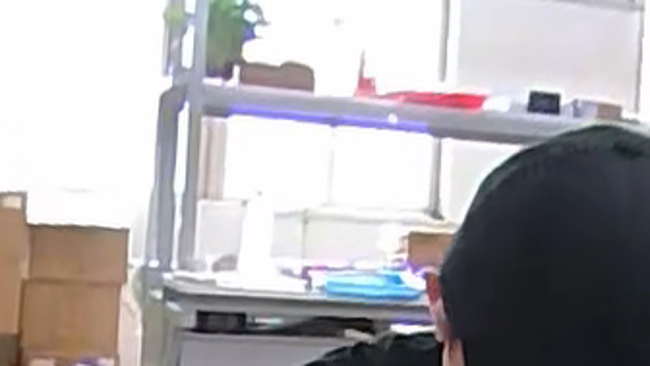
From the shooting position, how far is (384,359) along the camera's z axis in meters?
0.933

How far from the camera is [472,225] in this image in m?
0.801

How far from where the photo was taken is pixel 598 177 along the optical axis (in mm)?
757

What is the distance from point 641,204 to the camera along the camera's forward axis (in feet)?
2.592
